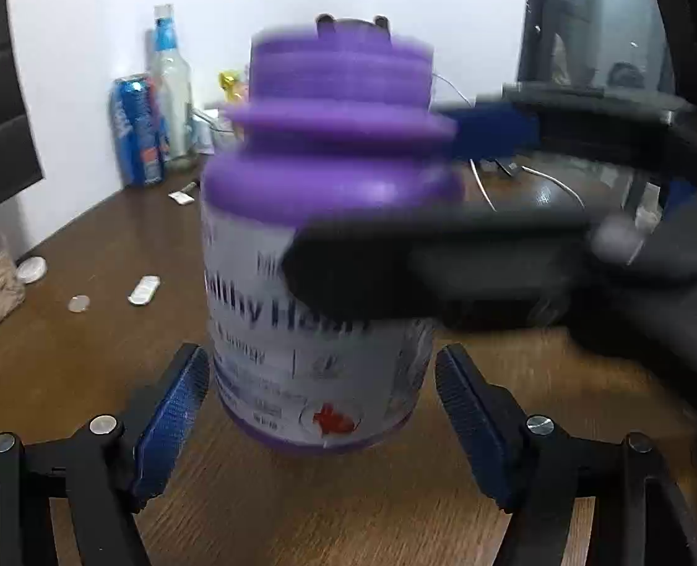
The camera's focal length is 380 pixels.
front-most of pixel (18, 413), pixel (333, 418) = Pixel (333, 418).
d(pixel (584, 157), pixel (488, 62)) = 134.4cm.
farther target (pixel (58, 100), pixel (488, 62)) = Pixel (488, 62).
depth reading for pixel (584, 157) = 9.6cm.
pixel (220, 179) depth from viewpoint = 6.8cm.
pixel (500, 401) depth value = 9.2cm.
